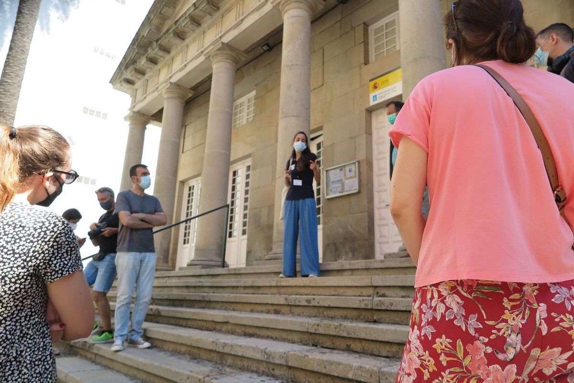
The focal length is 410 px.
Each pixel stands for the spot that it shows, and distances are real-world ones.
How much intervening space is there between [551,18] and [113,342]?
27.8 ft

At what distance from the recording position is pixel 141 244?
5.05m

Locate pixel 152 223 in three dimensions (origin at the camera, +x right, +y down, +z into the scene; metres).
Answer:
(-1.69, 0.40, 5.15)

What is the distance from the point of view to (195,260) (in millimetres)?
9570

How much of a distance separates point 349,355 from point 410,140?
8.54 feet

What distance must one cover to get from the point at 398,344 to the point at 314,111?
800cm

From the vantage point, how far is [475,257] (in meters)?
1.04

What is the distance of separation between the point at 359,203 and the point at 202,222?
12.6ft

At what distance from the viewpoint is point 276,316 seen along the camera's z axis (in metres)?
4.66

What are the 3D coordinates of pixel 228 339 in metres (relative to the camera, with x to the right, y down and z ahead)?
(-0.62, 1.58, 4.35)

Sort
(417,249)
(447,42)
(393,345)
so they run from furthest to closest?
(393,345) > (447,42) > (417,249)

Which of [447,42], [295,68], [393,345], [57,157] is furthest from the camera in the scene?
[295,68]

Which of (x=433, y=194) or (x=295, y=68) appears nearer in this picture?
(x=433, y=194)

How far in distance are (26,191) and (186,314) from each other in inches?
173

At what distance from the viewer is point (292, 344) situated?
3.99m

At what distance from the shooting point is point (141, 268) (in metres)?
5.07

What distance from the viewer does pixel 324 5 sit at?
31.4 ft

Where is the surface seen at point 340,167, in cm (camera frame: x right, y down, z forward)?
(124, -57, 950)

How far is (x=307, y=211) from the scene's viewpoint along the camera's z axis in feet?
18.9

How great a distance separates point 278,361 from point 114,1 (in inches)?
1468

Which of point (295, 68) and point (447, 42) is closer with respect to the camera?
point (447, 42)

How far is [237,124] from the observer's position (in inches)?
528

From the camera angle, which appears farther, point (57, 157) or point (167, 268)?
point (167, 268)
